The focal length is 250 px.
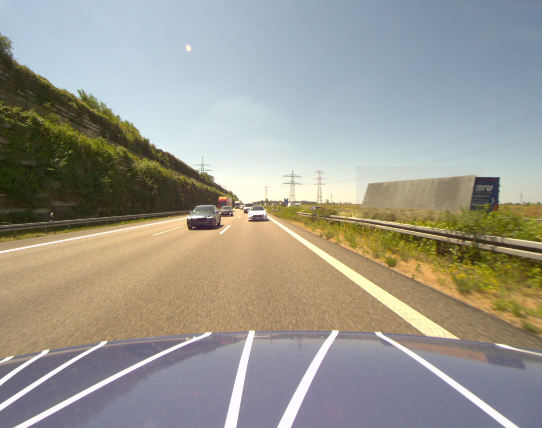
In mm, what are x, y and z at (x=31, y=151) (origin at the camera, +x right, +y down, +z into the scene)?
(-18407, -4772, 17254)

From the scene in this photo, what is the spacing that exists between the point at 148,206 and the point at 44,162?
18390 mm

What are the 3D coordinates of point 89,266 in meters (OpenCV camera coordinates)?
(-5.30, 1.53, 6.74)

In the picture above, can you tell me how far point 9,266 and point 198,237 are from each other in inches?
280

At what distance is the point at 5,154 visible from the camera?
15114mm

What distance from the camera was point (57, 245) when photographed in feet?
35.6

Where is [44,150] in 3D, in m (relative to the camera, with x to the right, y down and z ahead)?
(-18.47, -5.14, 18.40)

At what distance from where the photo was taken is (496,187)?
61.7 ft

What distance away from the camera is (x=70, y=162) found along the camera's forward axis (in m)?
20.8

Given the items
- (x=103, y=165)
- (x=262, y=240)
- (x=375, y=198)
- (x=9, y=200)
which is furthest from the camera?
(x=375, y=198)

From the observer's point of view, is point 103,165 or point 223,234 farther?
point 103,165

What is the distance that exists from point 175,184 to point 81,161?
93.9 ft

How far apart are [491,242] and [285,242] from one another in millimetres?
6638

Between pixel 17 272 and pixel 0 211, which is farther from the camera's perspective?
pixel 0 211

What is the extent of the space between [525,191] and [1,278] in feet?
92.0

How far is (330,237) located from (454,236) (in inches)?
199

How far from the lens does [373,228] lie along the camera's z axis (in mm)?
10695

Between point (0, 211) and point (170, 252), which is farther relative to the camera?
point (0, 211)

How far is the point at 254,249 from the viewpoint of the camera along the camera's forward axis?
924 centimetres

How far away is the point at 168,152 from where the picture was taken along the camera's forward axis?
67.6 metres

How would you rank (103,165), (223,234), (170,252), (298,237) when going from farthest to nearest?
(103,165) → (223,234) → (298,237) → (170,252)

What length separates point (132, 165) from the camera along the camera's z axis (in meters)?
33.1

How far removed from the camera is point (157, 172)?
41.8 metres
